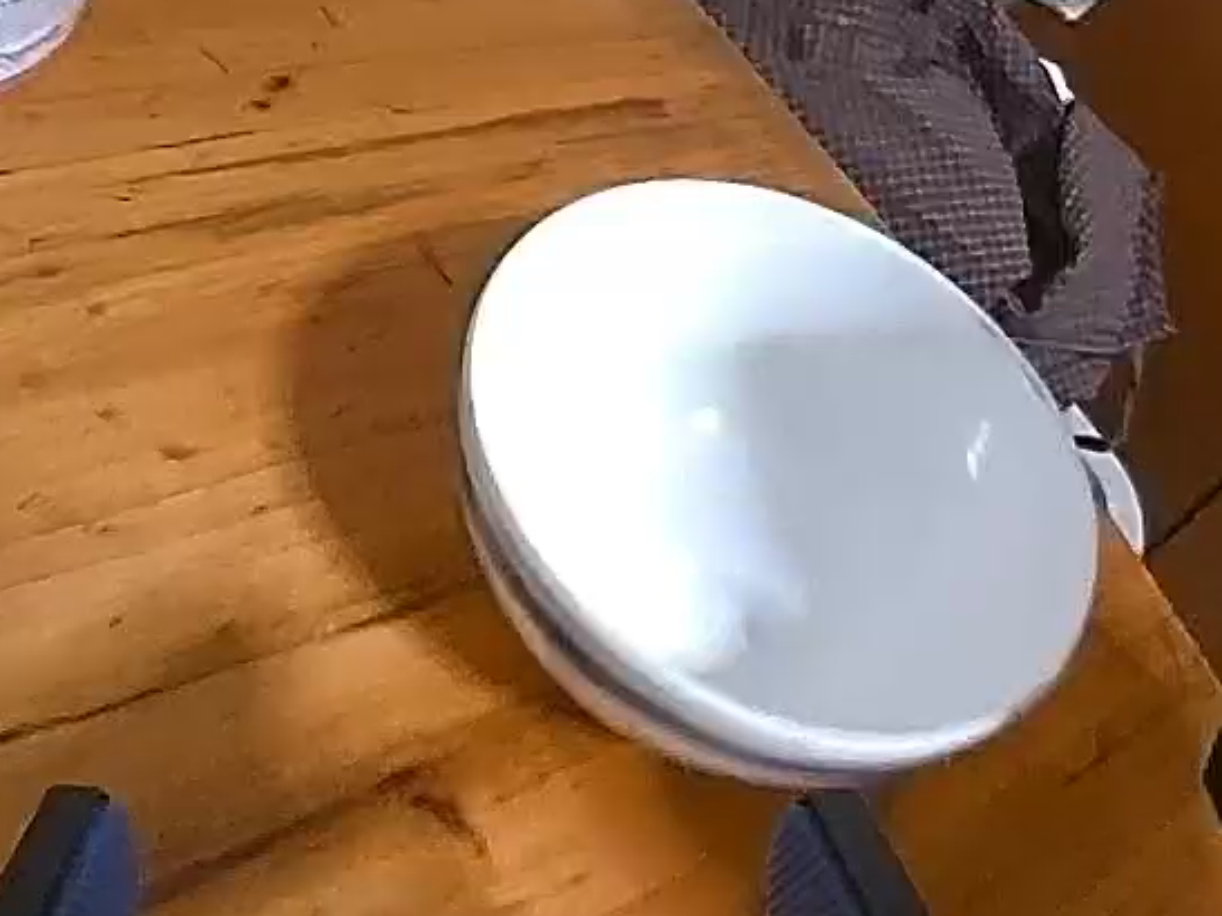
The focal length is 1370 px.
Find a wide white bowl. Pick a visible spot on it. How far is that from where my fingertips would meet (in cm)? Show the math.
Where the fingertips would meet: pixel (436, 824), depth ≈ 13.1 cm
Wide white bowl: pixel (753, 447), depth ≈ 25.5 cm
Ahead = object depth - fingertip depth = 25.5 - 13.1 = 12.4 cm
Right of the fingertips ≈ 6.0 cm
Down from the fingertips ≈ -3.8 cm
Distance = √(ahead² + right² + down²) = √(12.4² + 6.0² + (-3.8)²) = 14.3 cm
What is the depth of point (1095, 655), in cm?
28.4
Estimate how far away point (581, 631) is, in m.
0.187
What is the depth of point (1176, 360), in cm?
92.3
